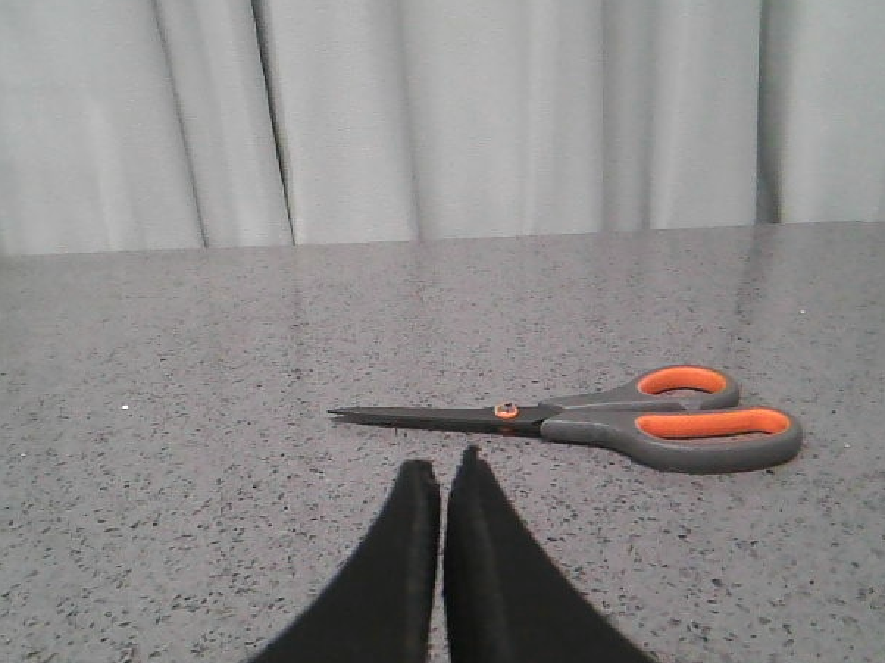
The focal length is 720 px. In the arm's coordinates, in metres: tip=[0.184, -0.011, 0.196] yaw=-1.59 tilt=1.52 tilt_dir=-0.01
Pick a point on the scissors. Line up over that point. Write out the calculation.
Scissors: at (591, 419)
Where the gripper would land: below the picture
Gap right in the picture ≈ 0.065 m
Gap up in the picture ≈ 0.170 m
Picture right, in the arm's axes = (cos(yaw), sin(yaw)) = (cos(-1.59), sin(-1.59)) = (-0.019, -1.000)
Picture up, in the arm's axes = (-sin(yaw), cos(yaw)) = (1.000, -0.019)
Move = gap right * picture right + gap up * picture up = 0.065 * (-0.019, -1.000) + 0.170 * (1.000, -0.019) = (0.169, -0.068) m
New position = tip + move = (0.184, -0.011) + (0.169, -0.068) = (0.353, -0.079) m
Length of the move = sqrt(0.169^2 + (-0.068)^2) = 0.182 m
Already lined up (within 0.02 m)? 0.182 >= 0.02, so no
